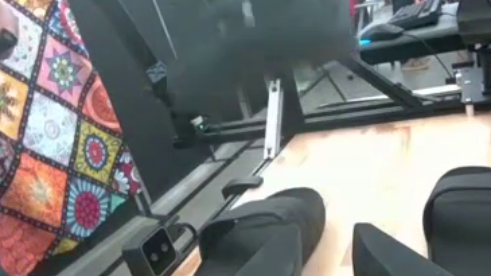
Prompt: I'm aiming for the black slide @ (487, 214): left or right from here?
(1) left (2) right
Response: 2

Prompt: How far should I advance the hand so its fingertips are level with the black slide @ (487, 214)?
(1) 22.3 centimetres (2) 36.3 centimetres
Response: 1

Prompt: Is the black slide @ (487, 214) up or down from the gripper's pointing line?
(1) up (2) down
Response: 2

